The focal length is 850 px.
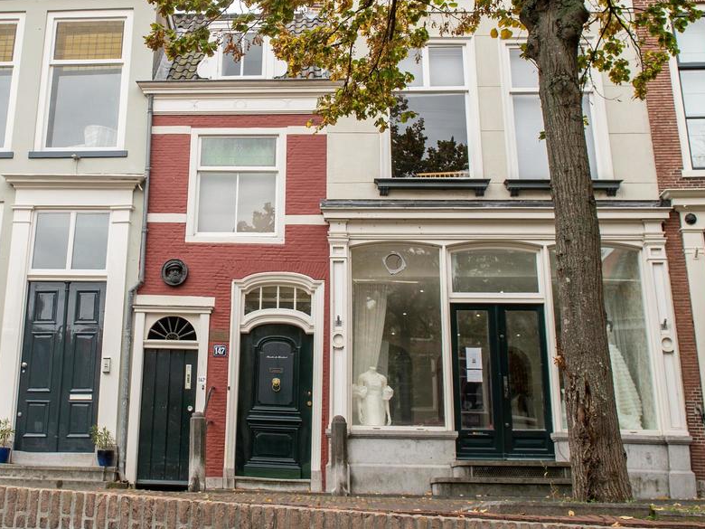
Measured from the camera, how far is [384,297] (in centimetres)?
1374

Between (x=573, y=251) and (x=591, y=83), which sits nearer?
(x=573, y=251)

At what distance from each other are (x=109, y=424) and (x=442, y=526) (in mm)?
8779

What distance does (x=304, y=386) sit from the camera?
13.4 meters

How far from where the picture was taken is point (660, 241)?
13619 millimetres

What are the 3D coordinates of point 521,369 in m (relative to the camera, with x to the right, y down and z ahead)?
(2.52, 1.57, 13.52)

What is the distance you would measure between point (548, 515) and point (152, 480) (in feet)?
26.2

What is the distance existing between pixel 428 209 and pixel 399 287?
1.32 meters

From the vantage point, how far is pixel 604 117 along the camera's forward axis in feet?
46.3

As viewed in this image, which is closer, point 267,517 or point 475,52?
point 267,517

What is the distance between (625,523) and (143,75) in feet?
37.0

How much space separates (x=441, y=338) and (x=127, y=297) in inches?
197

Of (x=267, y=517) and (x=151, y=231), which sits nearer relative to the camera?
(x=267, y=517)

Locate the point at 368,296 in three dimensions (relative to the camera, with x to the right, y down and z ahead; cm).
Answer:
(23, 49, 1372)

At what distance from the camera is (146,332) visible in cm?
1340

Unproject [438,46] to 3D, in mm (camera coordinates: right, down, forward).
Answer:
(1460, -3738, 14623)

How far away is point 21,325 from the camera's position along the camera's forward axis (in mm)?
13311

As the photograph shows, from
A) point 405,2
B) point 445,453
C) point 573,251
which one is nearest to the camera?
point 573,251

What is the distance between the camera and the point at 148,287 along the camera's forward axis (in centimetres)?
1350

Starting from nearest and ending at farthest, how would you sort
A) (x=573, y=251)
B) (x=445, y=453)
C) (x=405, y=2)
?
1. (x=573, y=251)
2. (x=405, y=2)
3. (x=445, y=453)

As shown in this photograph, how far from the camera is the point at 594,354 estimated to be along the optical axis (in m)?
7.76

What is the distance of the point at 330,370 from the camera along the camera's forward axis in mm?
13237

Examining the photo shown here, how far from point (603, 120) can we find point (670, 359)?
3813 millimetres
